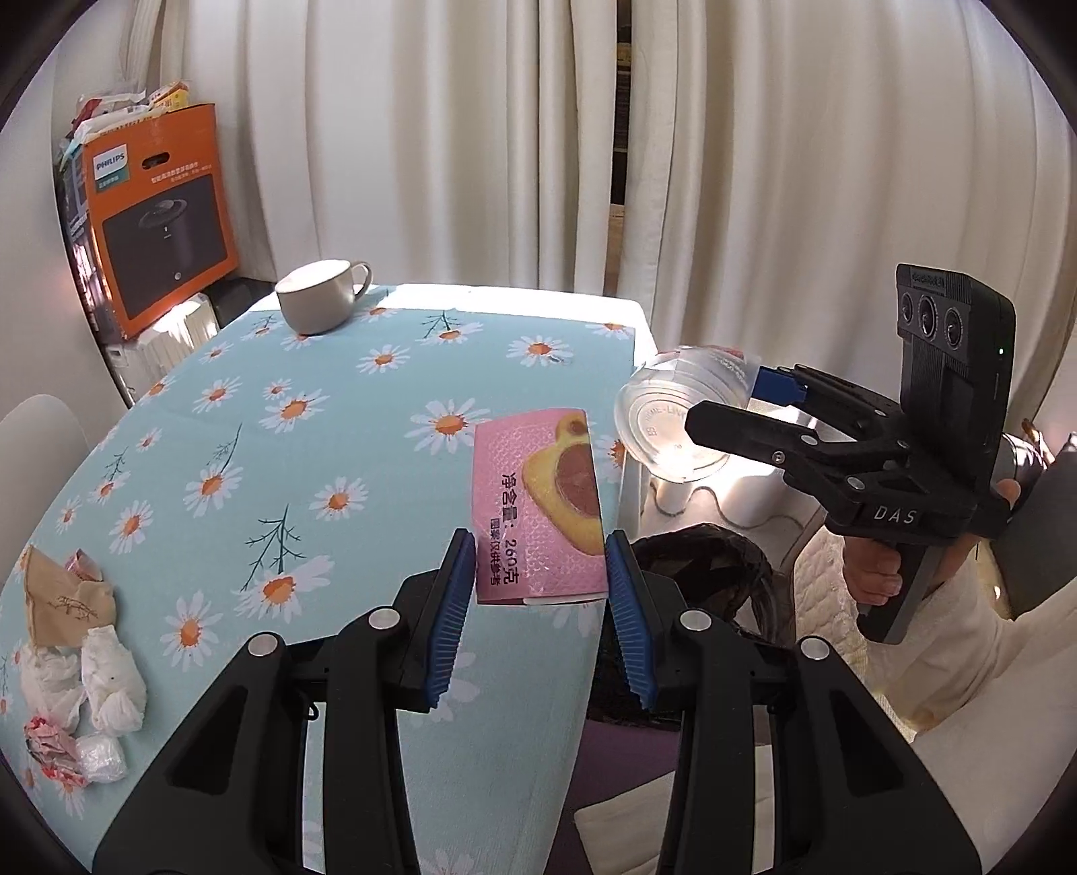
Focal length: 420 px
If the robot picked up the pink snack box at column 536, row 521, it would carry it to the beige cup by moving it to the left in the frame.
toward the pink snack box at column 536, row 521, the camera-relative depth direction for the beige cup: closer
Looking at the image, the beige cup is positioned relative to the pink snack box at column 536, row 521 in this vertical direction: up.
